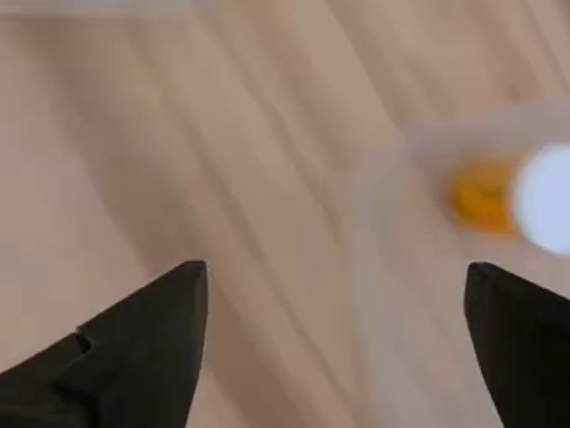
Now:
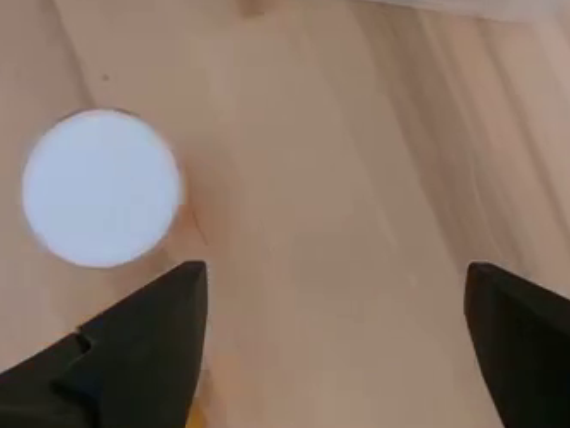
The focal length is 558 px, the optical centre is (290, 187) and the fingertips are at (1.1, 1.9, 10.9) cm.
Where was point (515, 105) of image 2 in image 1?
[171, 96]
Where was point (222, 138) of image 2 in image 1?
out of view
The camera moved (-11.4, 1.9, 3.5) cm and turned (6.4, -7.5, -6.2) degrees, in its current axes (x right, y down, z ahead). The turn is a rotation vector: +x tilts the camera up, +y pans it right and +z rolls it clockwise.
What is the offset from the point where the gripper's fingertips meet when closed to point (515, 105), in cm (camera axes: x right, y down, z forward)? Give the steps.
Same point in image 1: (171, 96)
Lens distortion: small
Without the rotation = (171, 96) rotated by (-6.4, 7.5, 6.2) degrees = (253, 152)
Disparity in x = 253 - 515 = -262 px
Pixels from centre = 253 - 290 = -37 px
Depth = (focal length * move right - pixels from centre * move ahead) / disparity = (558 * (-11.4) - (-37) * 3.5) / (-262) = (-6361.2 - (-129.5)) / (-262) = -6231.7 / (-262) = 23.8 cm
Right of the camera = (x - centre x) * depth / focal length = (515 - 290) * 23.8 / 558 = 9.6 cm
Down from the camera = (y - centre y) * depth / focal length = (105 - 187) * 23.8 / 558 = -3.5 cm
Offset = (right, down, depth) - fingertips = (9.6, -3.5, 23.8) - (1.1, 1.9, 10.9) = (8.5, -5.4, 12.9) cm
Between the fingers? no
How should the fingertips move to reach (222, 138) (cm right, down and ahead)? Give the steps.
Same point in image 1: out of view, so can't triangulate
Depth by eye ~ 22.6 cm
Right of the camera = (x - centre x) * depth / focal length = (222 - 290) * 22.6 / 558 = -2.8 cm
Down from the camera = (y - centre y) * depth / focal length = (138 - 187) * 22.6 / 558 = -2.0 cm
Offset = (right, down, depth) - fingertips = (-2.8, -2.0, 22.6) - (1.1, 1.9, 10.9) = (-3.9, -3.9, 11.7) cm
Between the fingers? no
